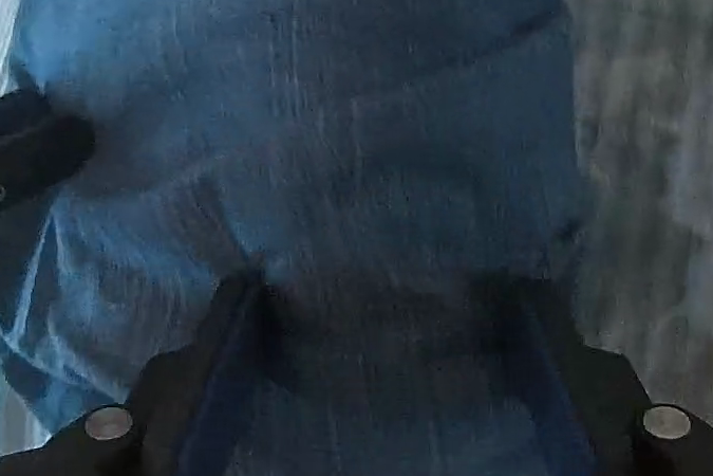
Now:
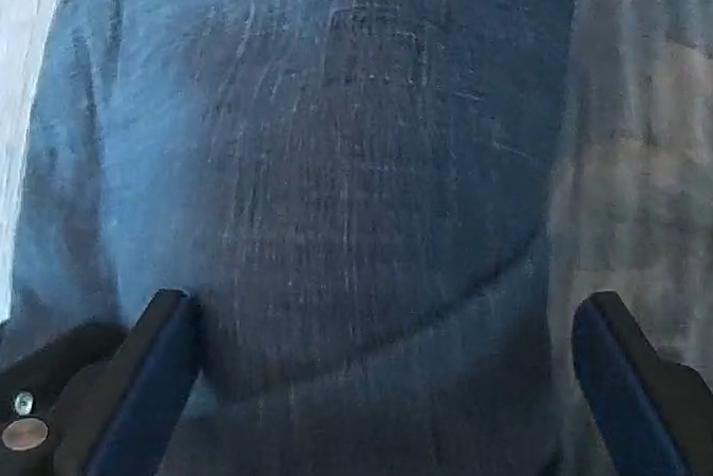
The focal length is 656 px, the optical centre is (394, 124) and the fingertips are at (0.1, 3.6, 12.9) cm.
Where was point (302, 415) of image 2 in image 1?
[362, 127]
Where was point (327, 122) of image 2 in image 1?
out of view
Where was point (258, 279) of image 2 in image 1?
out of view
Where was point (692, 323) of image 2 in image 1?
[688, 108]
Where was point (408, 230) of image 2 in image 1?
out of view
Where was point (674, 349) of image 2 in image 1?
[671, 133]
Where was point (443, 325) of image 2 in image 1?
[493, 57]
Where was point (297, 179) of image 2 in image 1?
out of view
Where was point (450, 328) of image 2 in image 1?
[499, 61]
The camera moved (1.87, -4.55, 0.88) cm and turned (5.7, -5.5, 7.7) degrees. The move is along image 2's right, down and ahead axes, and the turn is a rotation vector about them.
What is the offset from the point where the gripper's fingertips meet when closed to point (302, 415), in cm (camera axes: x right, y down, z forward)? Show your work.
Same point in image 1: (362, 127)
Lens distortion: too large to triangulate
Estimated depth: about 10.7 cm
Right of the camera: about -1.6 cm
Down from the camera: about 5.2 cm
Offset = (right, down, depth) - fingertips = (-1.6, 5.2, 10.7) - (0.1, 3.6, 12.9) = (-1.7, 1.6, -2.2) cm
Between the fingers? maybe
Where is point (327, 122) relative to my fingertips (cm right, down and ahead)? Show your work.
Same point in image 1: out of view, so can't triangulate
Estimated depth: about 11.7 cm
Right of the camera = (x - centre x) * depth / focal length = (327 - 394) * 11.7 / 656 = -1.2 cm
Down from the camera = (y - centre y) * depth / focal length = (122 - 124) * 11.7 / 656 = 0.0 cm
Offset = (right, down, depth) - fingertips = (-1.2, 0.0, 11.7) - (0.1, 3.6, 12.9) = (-1.3, -3.6, -1.2) cm
Between the fingers? no
